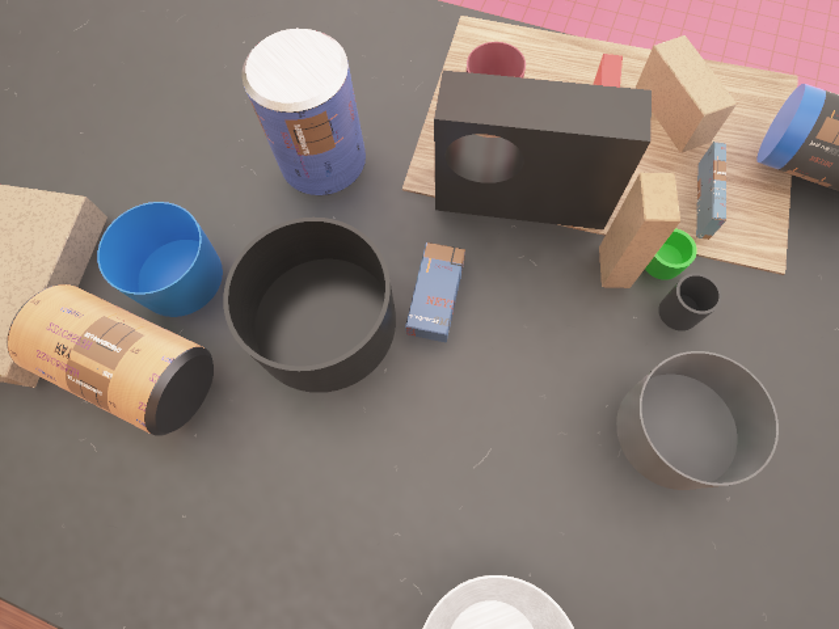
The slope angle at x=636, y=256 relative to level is 90 deg.
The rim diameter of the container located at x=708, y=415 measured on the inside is 8.0 centimetres.
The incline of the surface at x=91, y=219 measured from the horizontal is 90 deg.
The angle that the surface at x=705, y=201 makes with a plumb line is 0 deg.
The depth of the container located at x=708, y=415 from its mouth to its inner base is 4.7 centimetres.
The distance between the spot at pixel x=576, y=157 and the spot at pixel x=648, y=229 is 6.8 centimetres.
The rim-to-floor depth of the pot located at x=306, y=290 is 5.9 centimetres.
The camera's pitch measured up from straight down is 21 deg.
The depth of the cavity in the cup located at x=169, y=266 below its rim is 5.1 centimetres.
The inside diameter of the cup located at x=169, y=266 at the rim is 7.2 centimetres.
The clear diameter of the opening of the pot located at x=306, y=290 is 10.7 centimetres.
